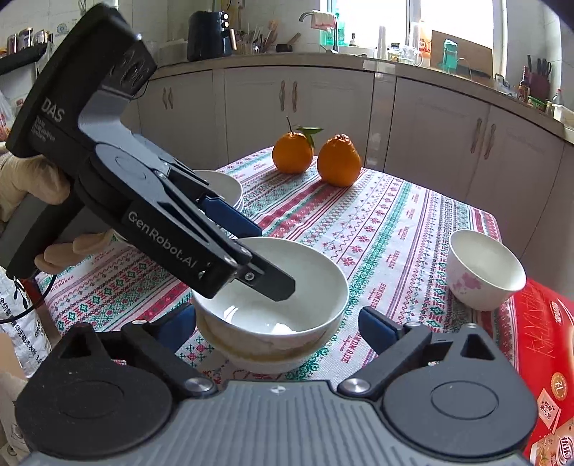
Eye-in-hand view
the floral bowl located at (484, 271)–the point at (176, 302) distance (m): 0.370
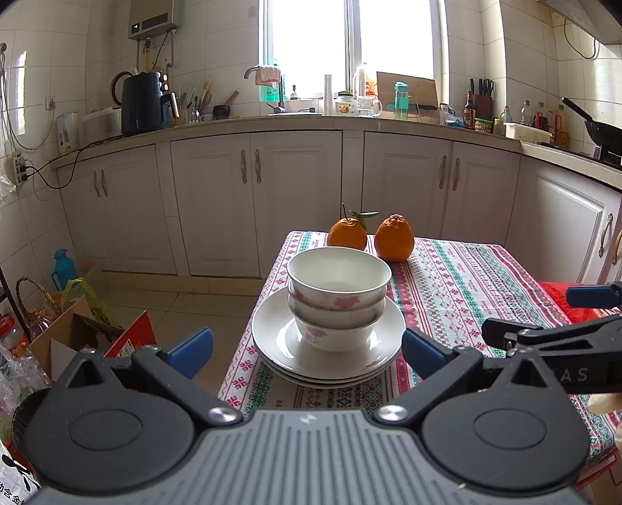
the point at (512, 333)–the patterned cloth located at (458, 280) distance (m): 0.414
